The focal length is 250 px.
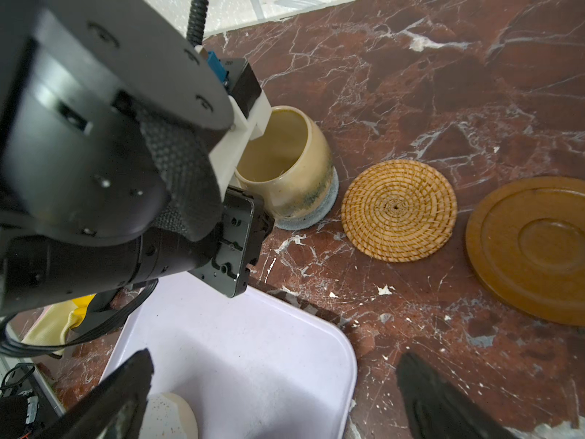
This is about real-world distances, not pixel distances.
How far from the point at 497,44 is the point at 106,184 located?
394mm

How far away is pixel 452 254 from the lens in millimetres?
239

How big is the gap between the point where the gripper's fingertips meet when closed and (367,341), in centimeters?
17.3

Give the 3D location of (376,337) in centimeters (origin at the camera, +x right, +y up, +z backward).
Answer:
(7.6, -10.2, -23.7)

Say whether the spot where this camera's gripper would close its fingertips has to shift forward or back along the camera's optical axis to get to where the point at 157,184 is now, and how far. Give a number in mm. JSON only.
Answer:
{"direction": "back", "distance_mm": 20}

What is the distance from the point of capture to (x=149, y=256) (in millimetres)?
124

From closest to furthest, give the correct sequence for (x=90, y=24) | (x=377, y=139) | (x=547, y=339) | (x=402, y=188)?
(x=90, y=24) < (x=547, y=339) < (x=402, y=188) < (x=377, y=139)

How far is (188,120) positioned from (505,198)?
269mm

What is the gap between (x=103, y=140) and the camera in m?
0.058

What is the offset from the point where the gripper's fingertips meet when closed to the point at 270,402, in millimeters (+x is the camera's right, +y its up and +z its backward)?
(-13, -120, -152)

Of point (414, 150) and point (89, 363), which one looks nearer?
point (414, 150)

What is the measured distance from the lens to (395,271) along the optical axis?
0.250 meters

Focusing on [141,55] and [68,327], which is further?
[68,327]

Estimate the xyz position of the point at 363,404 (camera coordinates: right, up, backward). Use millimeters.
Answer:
(61, -152, -222)

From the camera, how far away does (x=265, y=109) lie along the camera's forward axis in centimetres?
19.1

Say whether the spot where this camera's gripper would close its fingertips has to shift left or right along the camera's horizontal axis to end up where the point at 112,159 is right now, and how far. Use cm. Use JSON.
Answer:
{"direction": "left", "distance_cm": 3.8}

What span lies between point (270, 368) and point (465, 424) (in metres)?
0.225

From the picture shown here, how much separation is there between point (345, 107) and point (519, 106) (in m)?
0.173

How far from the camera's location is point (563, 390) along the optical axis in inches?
7.42

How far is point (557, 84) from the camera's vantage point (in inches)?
10.16

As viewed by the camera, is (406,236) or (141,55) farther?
(406,236)

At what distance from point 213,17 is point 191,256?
24.33 inches

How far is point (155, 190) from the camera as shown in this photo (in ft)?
0.246

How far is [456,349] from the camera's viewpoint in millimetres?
215

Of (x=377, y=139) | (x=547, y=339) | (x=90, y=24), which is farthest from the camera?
(x=377, y=139)

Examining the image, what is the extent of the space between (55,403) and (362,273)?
0.498 meters

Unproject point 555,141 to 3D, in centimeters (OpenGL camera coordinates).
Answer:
(23.2, 6.5, -24.3)
